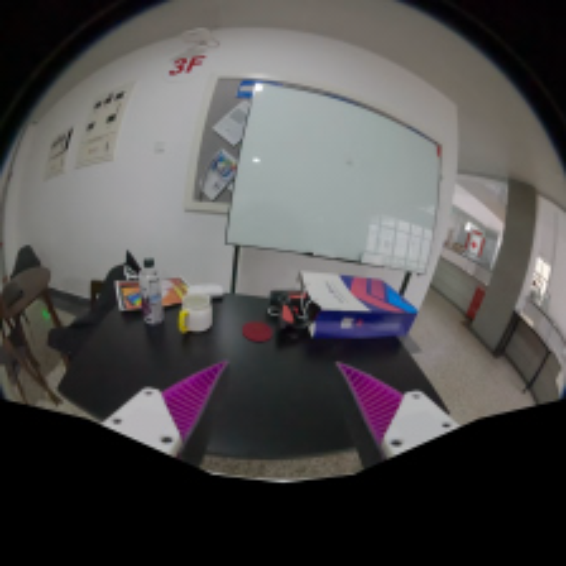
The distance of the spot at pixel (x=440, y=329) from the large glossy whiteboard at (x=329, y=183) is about two hundred sixty-eight centimetres.
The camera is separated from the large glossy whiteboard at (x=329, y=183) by ninety-nine centimetres.
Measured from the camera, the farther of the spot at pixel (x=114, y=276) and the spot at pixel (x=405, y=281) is the spot at pixel (x=405, y=281).
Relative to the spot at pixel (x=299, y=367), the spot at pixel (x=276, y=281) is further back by one hundred seven centimetres.
